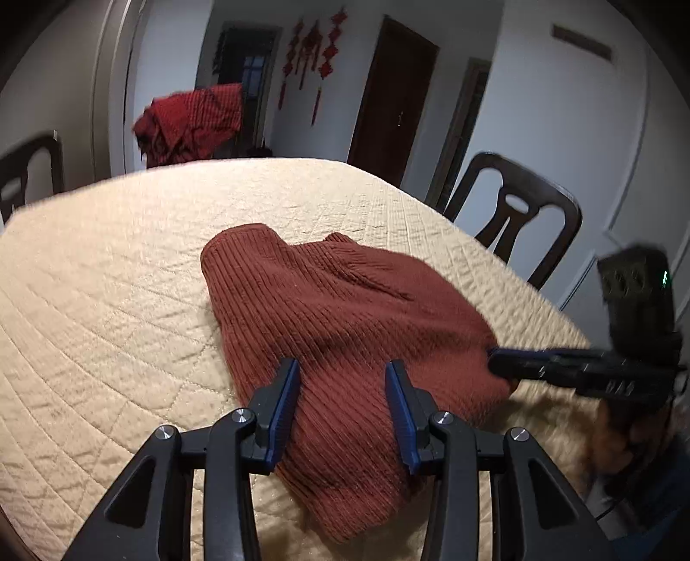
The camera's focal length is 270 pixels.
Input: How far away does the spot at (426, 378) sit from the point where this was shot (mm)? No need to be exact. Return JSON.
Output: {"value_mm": 129}
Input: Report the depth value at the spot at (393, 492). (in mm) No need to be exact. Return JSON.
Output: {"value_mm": 84}
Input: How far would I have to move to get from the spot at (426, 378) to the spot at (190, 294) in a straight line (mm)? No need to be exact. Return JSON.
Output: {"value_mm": 185}
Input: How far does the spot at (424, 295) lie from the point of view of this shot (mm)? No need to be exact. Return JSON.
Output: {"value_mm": 185}
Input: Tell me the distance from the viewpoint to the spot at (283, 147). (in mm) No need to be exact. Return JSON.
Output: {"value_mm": 2834}
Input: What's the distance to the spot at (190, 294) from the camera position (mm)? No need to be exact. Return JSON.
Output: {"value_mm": 193}
